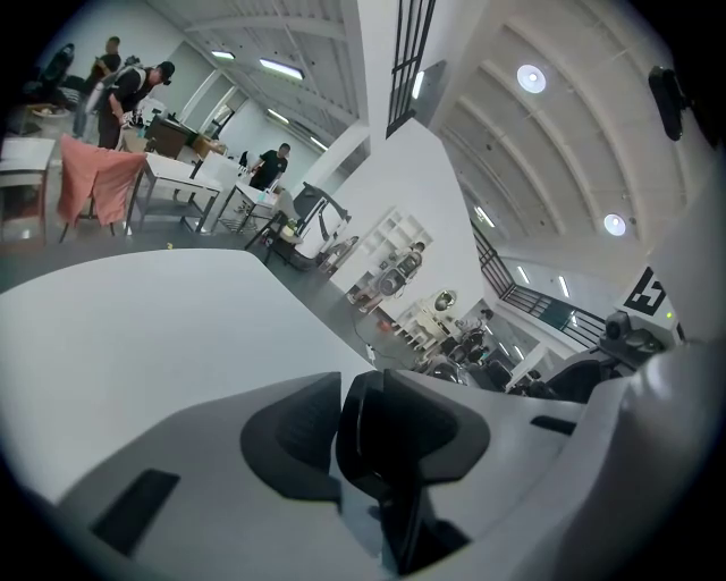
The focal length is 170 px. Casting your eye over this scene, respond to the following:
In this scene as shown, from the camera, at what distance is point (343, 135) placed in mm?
2341

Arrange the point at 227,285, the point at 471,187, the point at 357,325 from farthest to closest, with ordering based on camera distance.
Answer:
1. the point at 471,187
2. the point at 357,325
3. the point at 227,285

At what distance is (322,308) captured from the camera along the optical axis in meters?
2.215

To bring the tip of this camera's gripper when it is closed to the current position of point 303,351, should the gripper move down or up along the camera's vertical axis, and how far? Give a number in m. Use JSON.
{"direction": "down", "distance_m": 0.089}

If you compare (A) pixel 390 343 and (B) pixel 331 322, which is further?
(A) pixel 390 343

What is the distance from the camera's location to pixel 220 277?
320 millimetres

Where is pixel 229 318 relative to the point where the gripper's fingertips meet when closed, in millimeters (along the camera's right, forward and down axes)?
(-253, 163, 9)

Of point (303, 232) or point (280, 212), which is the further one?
point (303, 232)

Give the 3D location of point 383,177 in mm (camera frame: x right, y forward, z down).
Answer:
(490, 3302, -2292)

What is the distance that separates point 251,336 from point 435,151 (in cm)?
455.5

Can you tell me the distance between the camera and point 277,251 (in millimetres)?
2278

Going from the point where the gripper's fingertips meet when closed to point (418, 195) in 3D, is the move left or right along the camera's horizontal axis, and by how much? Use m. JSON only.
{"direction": "right", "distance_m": 1.204}

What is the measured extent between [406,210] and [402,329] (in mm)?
2538

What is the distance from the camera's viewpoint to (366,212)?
3.471 metres

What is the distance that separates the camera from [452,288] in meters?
3.776

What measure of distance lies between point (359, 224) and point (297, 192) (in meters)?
1.492

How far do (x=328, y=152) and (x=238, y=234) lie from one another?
191.9 cm

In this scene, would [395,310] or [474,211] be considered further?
[474,211]

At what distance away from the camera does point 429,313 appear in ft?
11.853

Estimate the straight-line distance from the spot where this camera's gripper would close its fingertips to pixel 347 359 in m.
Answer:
0.346

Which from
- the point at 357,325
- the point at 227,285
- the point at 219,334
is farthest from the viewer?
the point at 357,325

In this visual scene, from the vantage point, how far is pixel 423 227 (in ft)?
11.071

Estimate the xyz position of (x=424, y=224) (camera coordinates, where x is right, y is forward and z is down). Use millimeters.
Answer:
(1363, 3441, -1305)

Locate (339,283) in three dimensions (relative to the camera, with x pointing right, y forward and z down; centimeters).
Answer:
(-39.9, 320.6, -3.8)

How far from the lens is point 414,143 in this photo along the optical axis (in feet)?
10.134

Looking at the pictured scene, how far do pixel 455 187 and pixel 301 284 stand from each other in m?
3.747

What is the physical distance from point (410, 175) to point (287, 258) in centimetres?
302.2
